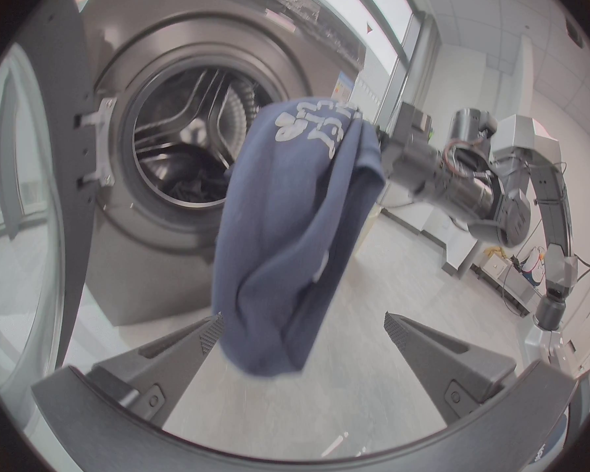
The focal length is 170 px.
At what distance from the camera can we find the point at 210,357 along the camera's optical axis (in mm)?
370

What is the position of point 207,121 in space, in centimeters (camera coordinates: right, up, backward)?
(-26.9, 34.6, -42.4)

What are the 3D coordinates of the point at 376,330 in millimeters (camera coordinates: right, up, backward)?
(325, -382, -597)

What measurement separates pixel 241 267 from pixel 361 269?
37.27 inches

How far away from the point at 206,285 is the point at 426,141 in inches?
21.31

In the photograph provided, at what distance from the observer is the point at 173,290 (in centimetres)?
37.4

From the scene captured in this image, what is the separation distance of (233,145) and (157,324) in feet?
1.991

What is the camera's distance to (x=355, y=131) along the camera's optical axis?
4.96 inches

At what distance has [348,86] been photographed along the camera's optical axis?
0.326 m

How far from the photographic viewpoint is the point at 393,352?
0.516 metres

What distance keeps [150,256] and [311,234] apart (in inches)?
14.17

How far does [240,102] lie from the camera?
46.3 centimetres

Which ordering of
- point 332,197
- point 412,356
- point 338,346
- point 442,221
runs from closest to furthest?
1. point 412,356
2. point 332,197
3. point 338,346
4. point 442,221

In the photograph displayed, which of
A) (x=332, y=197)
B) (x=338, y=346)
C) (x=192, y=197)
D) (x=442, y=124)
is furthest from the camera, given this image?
(x=442, y=124)

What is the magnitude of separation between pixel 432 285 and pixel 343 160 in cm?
141.6

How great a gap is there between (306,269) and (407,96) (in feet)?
7.882

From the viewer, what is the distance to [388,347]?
0.532 meters

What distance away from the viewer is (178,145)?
42.1 centimetres

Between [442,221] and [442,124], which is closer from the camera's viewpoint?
[442,124]

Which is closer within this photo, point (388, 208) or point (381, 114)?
point (381, 114)

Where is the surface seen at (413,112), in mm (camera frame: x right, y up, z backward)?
(100, 105, -105)

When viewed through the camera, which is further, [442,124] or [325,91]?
[442,124]

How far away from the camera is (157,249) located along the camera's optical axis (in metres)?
0.296
